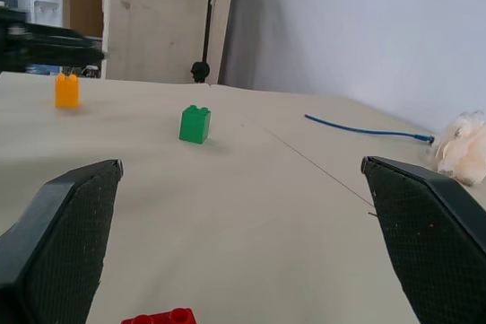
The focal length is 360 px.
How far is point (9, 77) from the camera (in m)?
0.59
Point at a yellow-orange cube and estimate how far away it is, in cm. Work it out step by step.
Location: (65, 91)
Edges: (55, 91), (78, 91)
Size in the image = 78 - 55 = 23 px
True size ≈ 3.2 cm
Depth = focal length · true size / size in the image = 360 · 3.2 / 23 = 50.1 cm
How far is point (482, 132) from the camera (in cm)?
47.8
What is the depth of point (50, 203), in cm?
7.0
